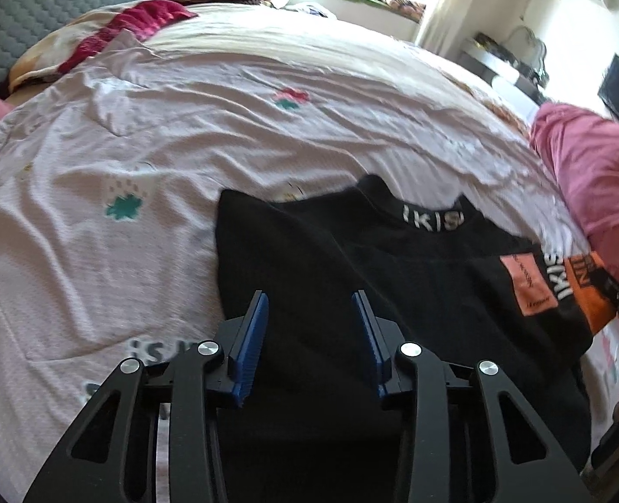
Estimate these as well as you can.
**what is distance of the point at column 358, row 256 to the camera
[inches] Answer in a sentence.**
The point at column 358, row 256 is at a depth of 8.1 in.

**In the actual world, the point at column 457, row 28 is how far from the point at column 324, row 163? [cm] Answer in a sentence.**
The vector from the point at column 457, row 28 to the point at column 324, row 163 has a length of 301.9 cm.

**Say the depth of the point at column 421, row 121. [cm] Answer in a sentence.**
The estimated depth of the point at column 421, row 121 from the camera is 41.2 cm.

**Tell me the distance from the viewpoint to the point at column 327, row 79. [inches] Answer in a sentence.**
From the viewpoint of this photo, the point at column 327, row 79 is 15.8 in away.

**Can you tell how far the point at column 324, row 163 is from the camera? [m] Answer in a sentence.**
From the lens, the point at column 324, row 163 is about 0.268 m away.

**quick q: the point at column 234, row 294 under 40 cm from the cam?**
Yes

